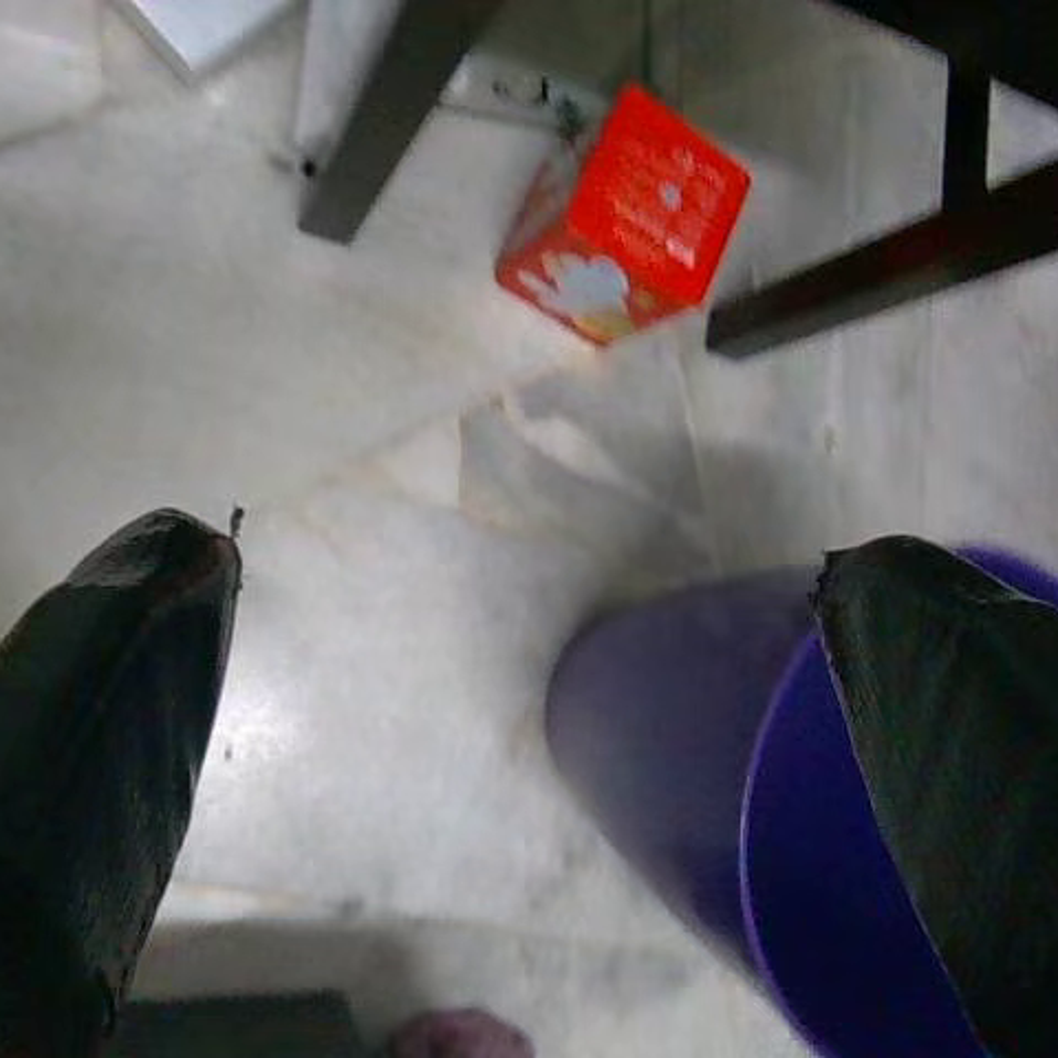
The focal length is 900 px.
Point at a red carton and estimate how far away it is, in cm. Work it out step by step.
Pixel: (624, 212)
Edge pixels: (562, 324), (693, 128)
Apparent size = √((693 − 562)² + (324 − 128)²) = 236 px
Real size ≈ 15.5 cm
Distance from the camera = focal length × real size / apparent size = 900 × 15.5 / 236 = 59.1 cm
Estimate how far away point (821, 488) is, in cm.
77.7
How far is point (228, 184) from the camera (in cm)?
59.9
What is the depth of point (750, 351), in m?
0.691
